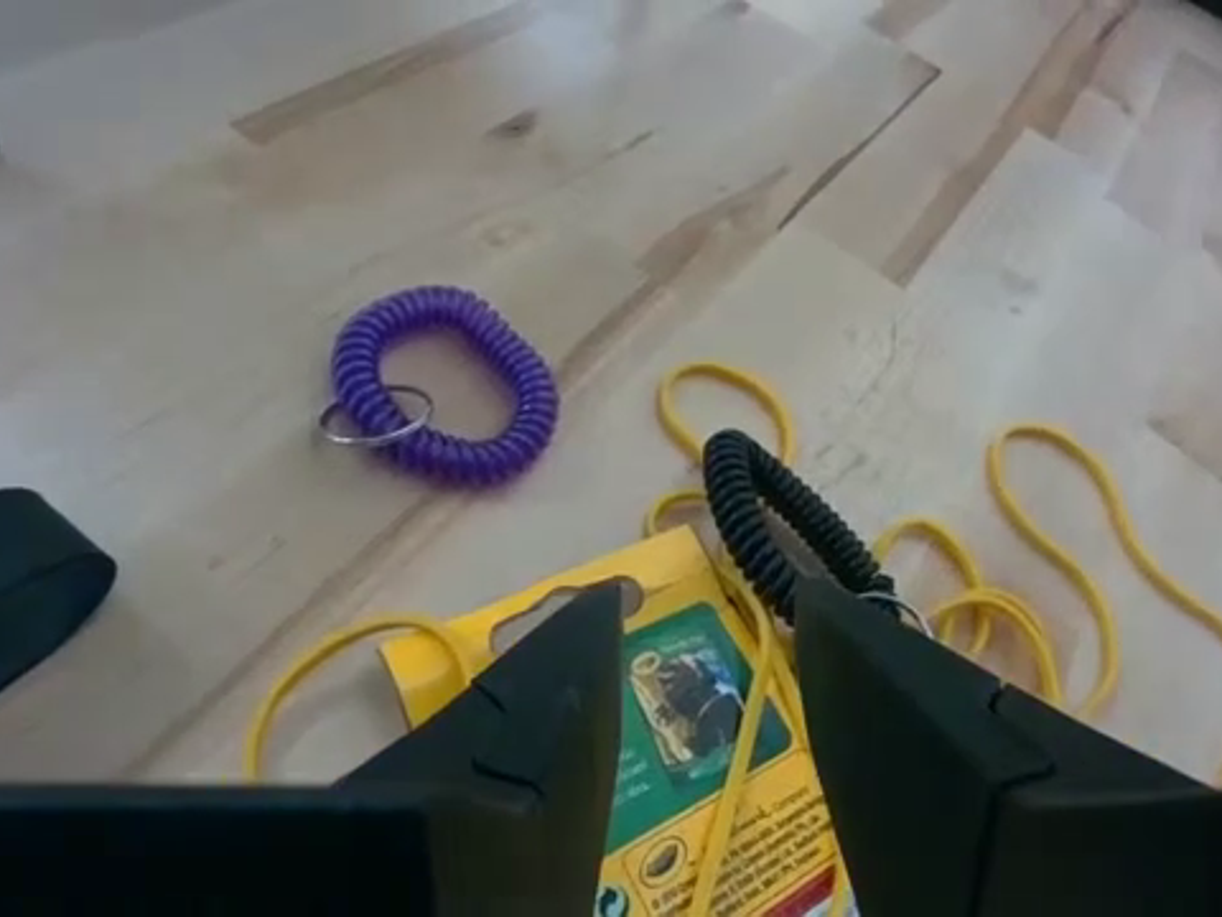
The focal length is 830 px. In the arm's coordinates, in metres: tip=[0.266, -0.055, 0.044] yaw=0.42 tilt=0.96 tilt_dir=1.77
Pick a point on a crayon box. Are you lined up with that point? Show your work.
Crayon box: at (673, 701)
Going straight down, the gripper lands at: (601, 735)
Error right in the picture ≈ 0.011 m
Error up in the picture ≈ 0.005 m
Picture right, in the arm's axes = (cos(yaw), sin(yaw)) = (cos(0.42), sin(0.42)) = (0.913, 0.408)
Picture up, in the arm's axes = (-sin(yaw), cos(yaw)) = (-0.408, 0.913)
Move = error right × picture right + error up × picture up = 0.011 × (0.913, 0.408) + 0.005 × (-0.408, 0.913) = (0.008, 0.009) m
New position = tip + move = (0.266, -0.055) + (0.008, 0.009) = (0.274, -0.046) m
Distance to move = √(0.008² + 0.009²) = 0.012 m
Lined up (within 0.02 m)? 0.012 < 0.02, so yes
